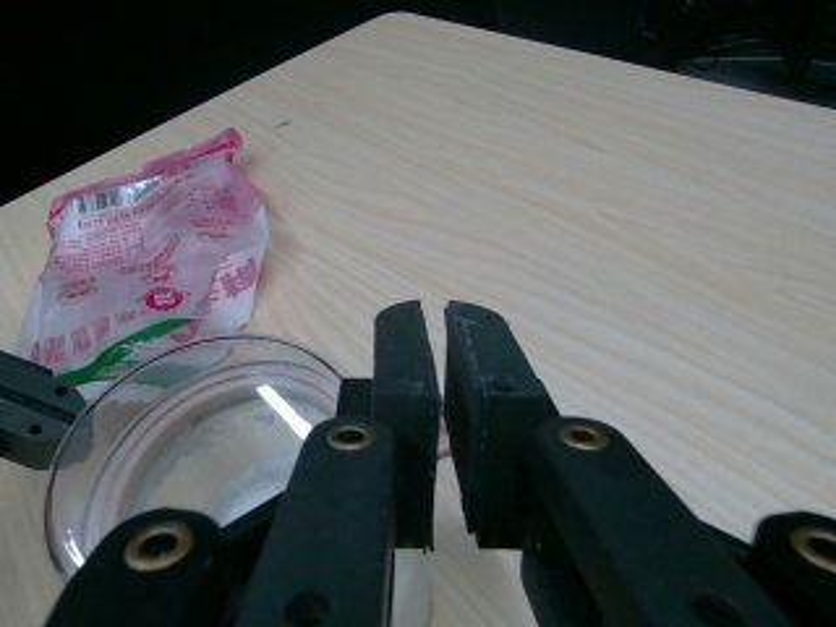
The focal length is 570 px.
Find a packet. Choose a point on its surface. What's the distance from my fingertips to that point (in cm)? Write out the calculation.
Where the fingertips would meet: at (430, 346), depth ≈ 11.2 cm
Packet: at (150, 278), depth ≈ 31.4 cm
Forward = object depth − fingertip depth = 31.4 − 11.2 = 20.2 cm
Right of the fingertips ≈ -13.9 cm
Down from the fingertips ≈ -2.6 cm
Total distance = √(forward² + right² + down²) = √(20.2² + (-13.9)² + (-2.6)²) = 24.7 cm
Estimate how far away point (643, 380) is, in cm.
24.9
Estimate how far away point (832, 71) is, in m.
1.40
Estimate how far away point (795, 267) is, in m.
0.28
